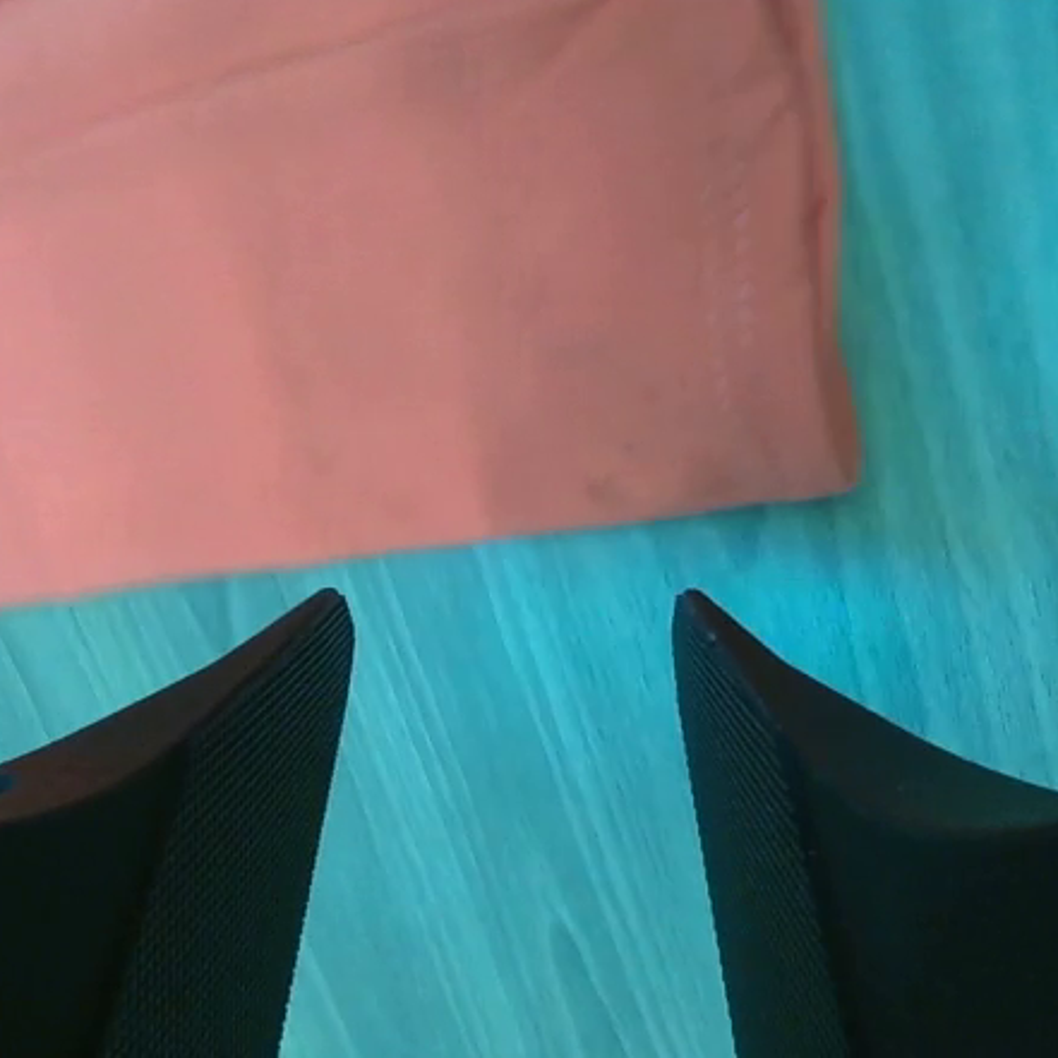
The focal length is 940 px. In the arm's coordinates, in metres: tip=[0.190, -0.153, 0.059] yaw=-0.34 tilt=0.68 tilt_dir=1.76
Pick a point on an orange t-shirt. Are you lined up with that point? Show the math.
Orange t-shirt: pixel (301, 267)
Going straight down, the gripper lands at: (605, 509)
Offset right in the image ≈ -0.067 m
Offset up in the image ≈ 0.046 m
Image right, in the arm's axes = (cos(yaw), sin(yaw)) = (cos(-0.34), sin(-0.34)) = (0.943, -0.333)
Image up, in the arm's axes = (-sin(yaw), cos(yaw)) = (0.333, 0.943)
Move = offset right × image right + offset up × image up = -0.067 × (0.943, -0.333) + 0.046 × (0.333, 0.943) = (-0.048, 0.066) m
New position = tip + move = (0.190, -0.153) + (-0.048, 0.066) = (0.142, -0.087) m
Distance to move = √((-0.048)² + 0.066²) = 0.082 m
Lined up (within 0.02 m)? 0.082 ≥ 0.02, so no
